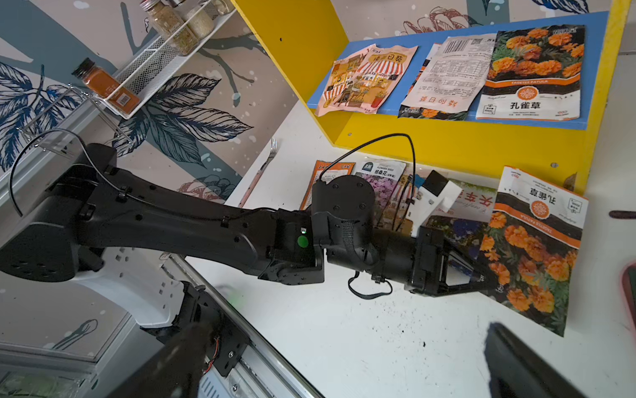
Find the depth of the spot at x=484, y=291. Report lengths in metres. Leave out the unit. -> 0.334
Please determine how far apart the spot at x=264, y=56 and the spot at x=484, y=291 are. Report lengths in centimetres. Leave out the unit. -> 86.0
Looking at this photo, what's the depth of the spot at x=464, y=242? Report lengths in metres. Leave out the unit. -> 0.440
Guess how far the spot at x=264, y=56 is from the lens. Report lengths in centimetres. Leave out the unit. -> 89.7
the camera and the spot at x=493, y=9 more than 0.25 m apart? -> Yes.
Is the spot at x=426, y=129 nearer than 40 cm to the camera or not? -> No.
